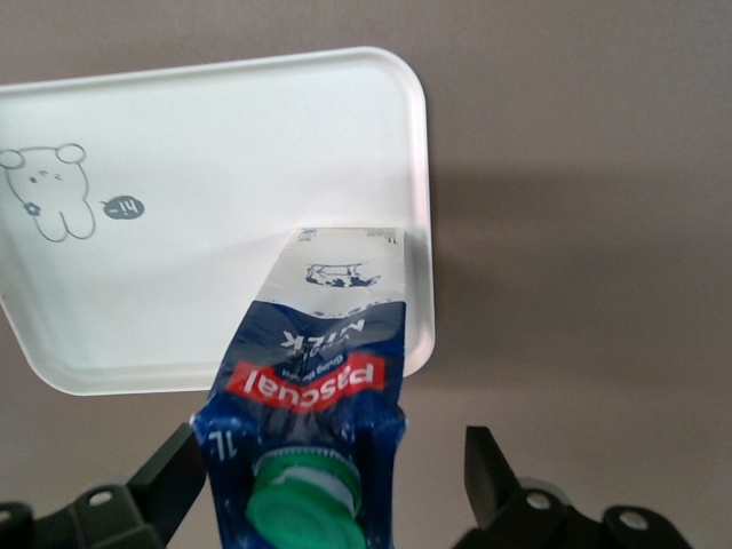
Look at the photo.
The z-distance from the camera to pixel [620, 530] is 3.7 in.
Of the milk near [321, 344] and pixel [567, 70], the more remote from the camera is pixel [567, 70].
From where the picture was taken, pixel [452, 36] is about 9.9 in away.
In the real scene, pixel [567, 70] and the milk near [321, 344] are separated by 8.7 in, point to point.
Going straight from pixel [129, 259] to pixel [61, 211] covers 2.1 in.
